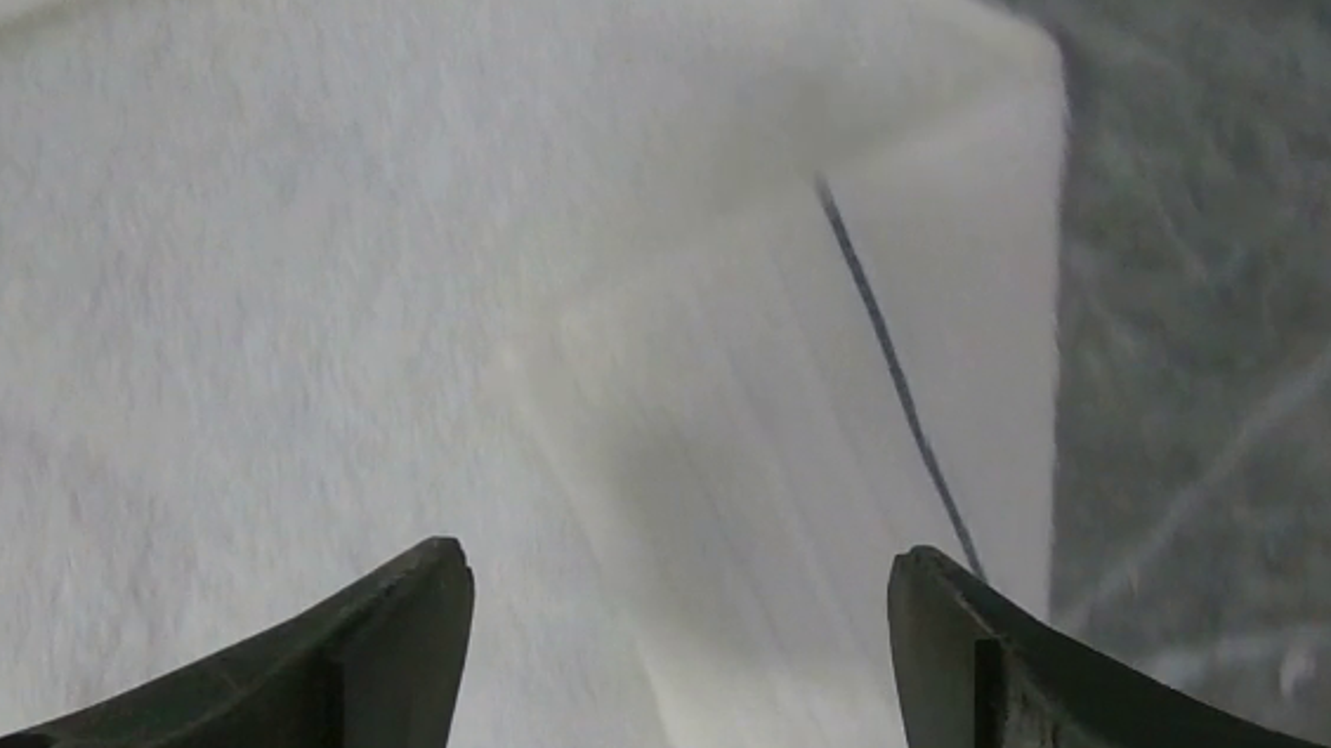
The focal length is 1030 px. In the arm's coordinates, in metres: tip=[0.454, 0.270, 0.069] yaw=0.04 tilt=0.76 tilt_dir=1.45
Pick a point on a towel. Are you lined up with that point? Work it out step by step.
Towel: pixel (187, 159)
Where the gripper would land, going straight down: (648, 497)
Gap right in the image ≈ -0.082 m
Gap up in the image ≈ 0.064 m
Image right, in the arm's axes = (cos(yaw), sin(yaw)) = (cos(0.04), sin(0.04)) = (0.999, 0.040)
Image up, in the arm's axes = (-sin(yaw), cos(yaw)) = (-0.040, 0.999)
Move = gap right · image right + gap up · image up = -0.082 · (0.999, 0.040) + 0.064 · (-0.040, 0.999) = (-0.084, 0.061) m
Goal = tip + move = (0.454, 0.270) + (-0.084, 0.061) = (0.370, 0.331) m
Length of the move = √((-0.084)² + 0.061²) = 0.104 m
Lined up (within 0.02 m)? 0.104 ≥ 0.02, so no
